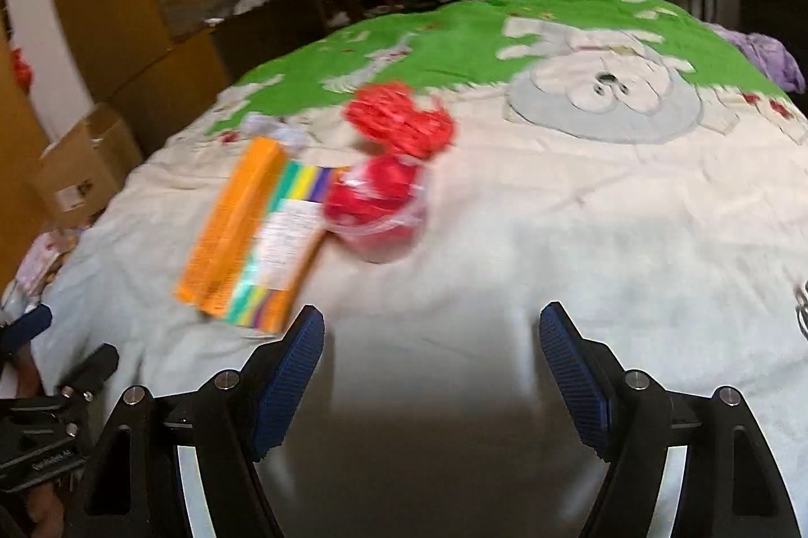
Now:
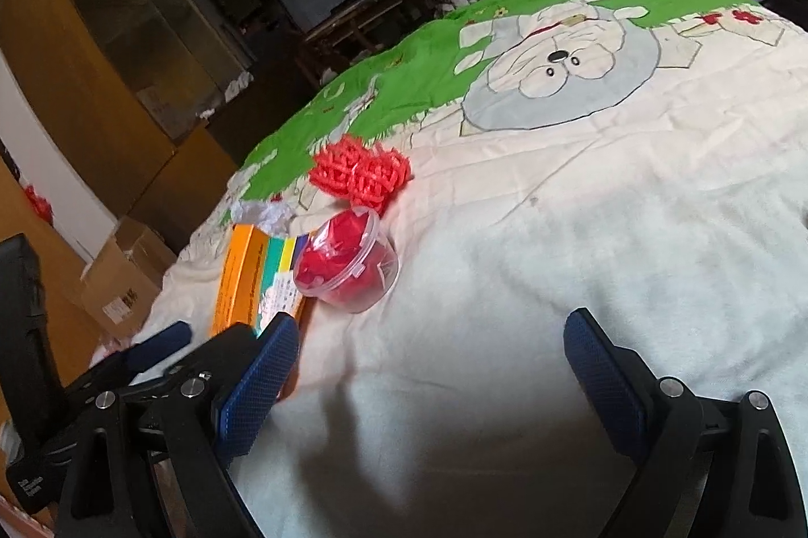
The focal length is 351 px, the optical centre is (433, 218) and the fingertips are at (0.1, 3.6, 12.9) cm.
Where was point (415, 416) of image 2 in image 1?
[434, 378]
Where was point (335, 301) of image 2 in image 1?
[359, 245]
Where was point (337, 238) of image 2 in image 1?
[377, 181]
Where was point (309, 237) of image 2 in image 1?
[336, 171]
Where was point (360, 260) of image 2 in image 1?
[410, 211]
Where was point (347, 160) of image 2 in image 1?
[394, 106]
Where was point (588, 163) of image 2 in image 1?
[631, 185]
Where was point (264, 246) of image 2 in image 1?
[281, 167]
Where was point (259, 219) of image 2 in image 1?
[274, 137]
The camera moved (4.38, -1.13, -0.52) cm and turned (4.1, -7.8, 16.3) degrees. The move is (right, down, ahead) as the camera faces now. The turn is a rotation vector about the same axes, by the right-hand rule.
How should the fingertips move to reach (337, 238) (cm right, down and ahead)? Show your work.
Match in image 1: (377, 181)
Lens distortion: small
With the camera's turn undone = (377, 181) rotated by (-4.1, 7.8, -16.3) degrees = (420, 216)
Parallax in x = 420 - 337 = 83 px
Pixels from centre = 420 - 433 = -13 px
Depth = (focal length * move right - pixels from centre * move ahead) / parallax = (351 * 4.38 - (-13) * (-0.52)) / 83 = (1537.38 - 6.76) / 83 = 1530.62 / 83 = 18.4 cm
Right of the camera ≈ -5.2 cm
Down from the camera ≈ 1.1 cm
From the fingertips = (right, down, depth) - fingertips = (-5.2, 1.1, 18.4) - (0.1, 3.6, 12.9) = (-5.3, -2.5, 5.5) cm
Between the fingers? no
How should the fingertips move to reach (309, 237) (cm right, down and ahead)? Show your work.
Match in image 1: (336, 171)
Lens distortion: small
With the camera's turn undone = (336, 171) rotated by (-4.1, 7.8, -16.3) degrees = (380, 219)
Parallax in x = 380 - 309 = 71 px
Pixels from centre = 380 - 433 = -53 px
Depth = (focal length * move right - pixels from centre * move ahead) / parallax = (351 * 4.38 - (-53) * (-0.52)) / 71 = (1537.38 - 27.56) / 71 = 1509.82 / 71 = 21.3 cm
Right of the camera ≈ -7.9 cm
Down from the camera ≈ 1.2 cm
From the fingertips = (right, down, depth) - fingertips = (-7.9, 1.2, 21.3) - (0.1, 3.6, 12.9) = (-8.0, -2.4, 8.4) cm
Between the fingers? no
